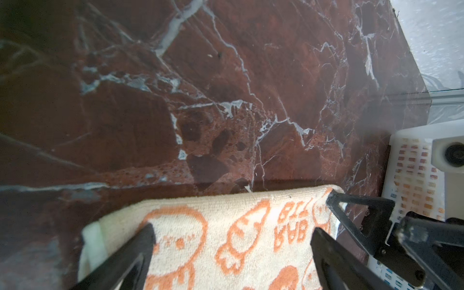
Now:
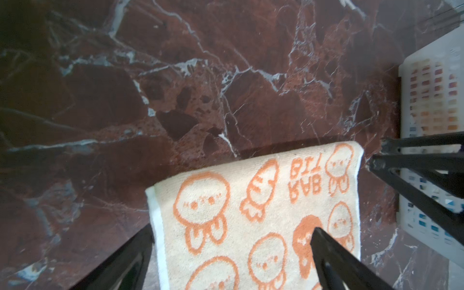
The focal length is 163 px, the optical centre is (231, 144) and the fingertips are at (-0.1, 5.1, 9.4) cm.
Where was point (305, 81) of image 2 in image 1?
[327, 139]
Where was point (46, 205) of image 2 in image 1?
[11, 273]
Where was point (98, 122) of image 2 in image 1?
[116, 161]
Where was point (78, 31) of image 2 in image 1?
[118, 39]
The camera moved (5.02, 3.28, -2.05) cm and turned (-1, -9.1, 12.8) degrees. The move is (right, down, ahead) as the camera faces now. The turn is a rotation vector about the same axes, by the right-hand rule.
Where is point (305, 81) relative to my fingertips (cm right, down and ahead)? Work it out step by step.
Match in image 1: (327, 139)
Lens distortion: small
Without the rotation = (327, 139) rotated by (1, 9.1, -12.8) degrees = (361, 109)
Shift in x = 361 − 305 = 56 px
Pixels from centre = 361 − 231 = 130 px
Depth = (focal length × move right − pixels from centre × move ahead) / shift = (163 × 5.02 − 130 × (-2.05)) / 56 = (818.26 − (-266.5)) / 56 = 1084.76 / 56 = 19.4 cm
Right of the camera ≈ 8.8 cm
Down from the camera ≈ -7.0 cm
From the fingertips = (right, down, depth) − fingertips = (8.8, -7.0, 19.4) − (-0.1, 5.1, 9.4) = (8.9, -12.1, 10.0) cm
Is that point where the fingertips would close? no
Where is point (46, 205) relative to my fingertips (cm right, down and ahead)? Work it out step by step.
Match in image 1: (11, 273)
Lens distortion: small
Without the rotation = (11, 273) rotated by (1, 9.1, -12.8) degrees = (100, 284)
Shift in y = 284 − 205 = 79 px
Pixels from centre = 284 − 144 = 140 px
Depth = (focal length × move down − pixels from centre × move ahead) / shift = (163 × 3.28 − 140 × (-2.05)) / 79 = (534.64 − (-287)) / 79 = 821.64 / 79 = 10.4 cm
Right of the camera ≈ -11.8 cm
Down from the camera ≈ 3.6 cm
From the fingertips = (right, down, depth) − fingertips = (-11.8, 3.6, 10.4) − (-0.1, 5.1, 9.4) = (-11.7, -1.5, 1.0) cm
Is that point where the fingertips would close? no
